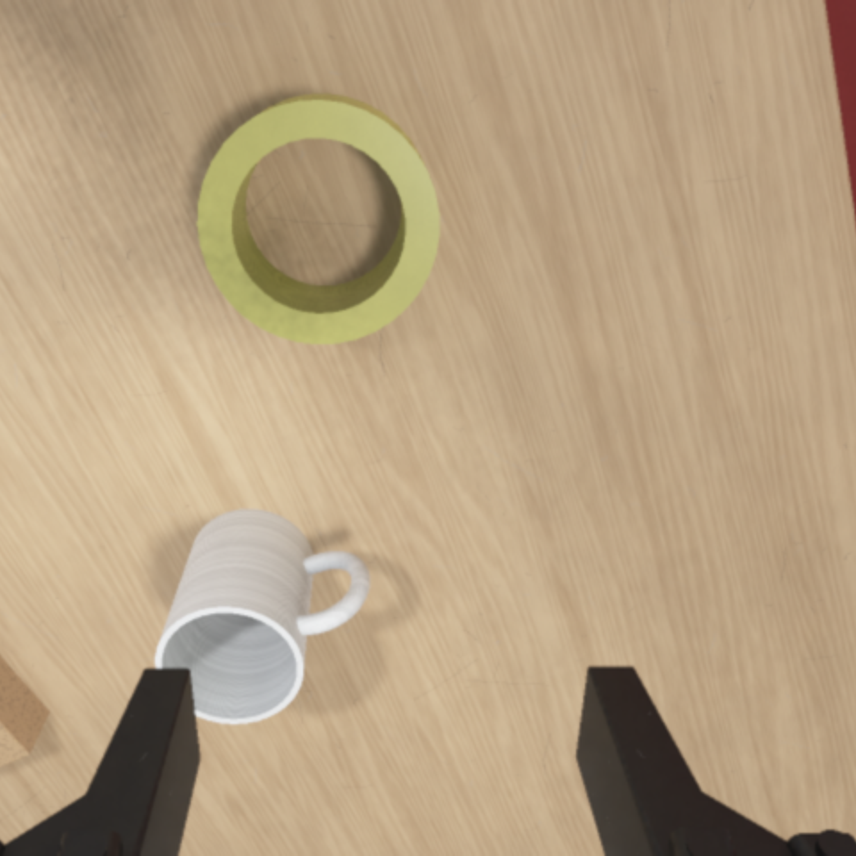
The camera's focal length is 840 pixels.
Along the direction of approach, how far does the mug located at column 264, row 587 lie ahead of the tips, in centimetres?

I'd say 24.4 centimetres.

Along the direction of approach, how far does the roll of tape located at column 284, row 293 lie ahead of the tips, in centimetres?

I'd say 28.4 centimetres.

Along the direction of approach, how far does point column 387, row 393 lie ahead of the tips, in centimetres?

I'd say 31.4 centimetres.

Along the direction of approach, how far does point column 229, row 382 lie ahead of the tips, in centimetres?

I'd say 31.4 centimetres.

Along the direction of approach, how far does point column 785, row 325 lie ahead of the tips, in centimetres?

I'd say 31.4 centimetres.

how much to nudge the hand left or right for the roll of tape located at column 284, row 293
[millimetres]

Just about 42 millimetres to the left.

